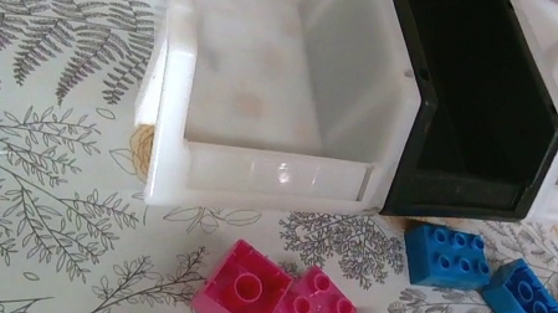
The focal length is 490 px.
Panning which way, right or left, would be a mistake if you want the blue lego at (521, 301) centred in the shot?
left
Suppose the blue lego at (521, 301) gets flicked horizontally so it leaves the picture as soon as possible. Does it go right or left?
right
